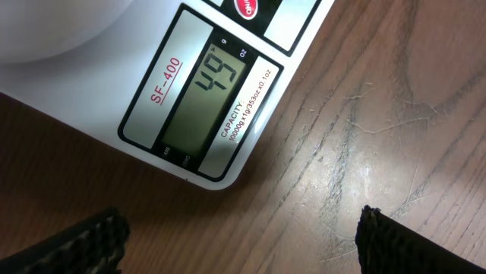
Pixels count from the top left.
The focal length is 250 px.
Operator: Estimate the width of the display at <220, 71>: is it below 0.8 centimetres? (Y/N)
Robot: N.
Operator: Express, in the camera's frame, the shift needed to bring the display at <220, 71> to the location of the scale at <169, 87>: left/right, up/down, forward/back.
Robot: 2.4 centimetres left, 0.9 centimetres down, 0.3 centimetres back.
